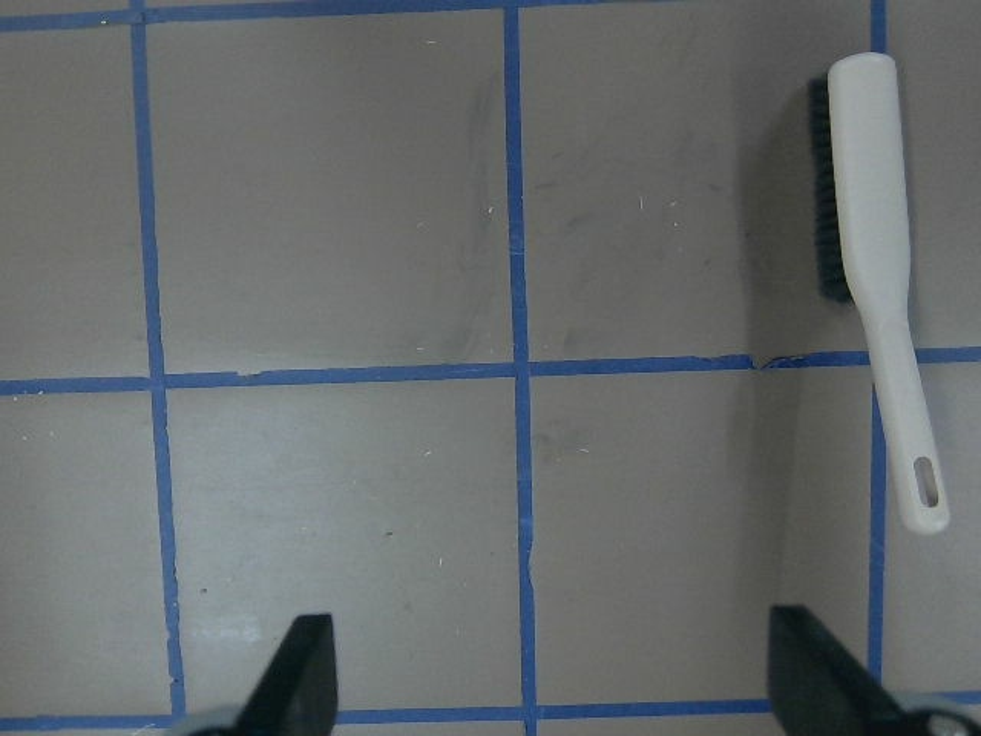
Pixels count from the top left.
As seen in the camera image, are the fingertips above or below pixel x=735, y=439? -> Below
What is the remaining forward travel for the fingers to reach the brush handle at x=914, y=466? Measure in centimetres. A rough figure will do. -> 24 cm
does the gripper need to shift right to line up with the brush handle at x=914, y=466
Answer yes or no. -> Yes
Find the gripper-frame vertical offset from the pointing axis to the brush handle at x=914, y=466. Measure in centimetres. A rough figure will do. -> Down: 2 cm
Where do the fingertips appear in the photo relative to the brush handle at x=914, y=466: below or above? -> Below
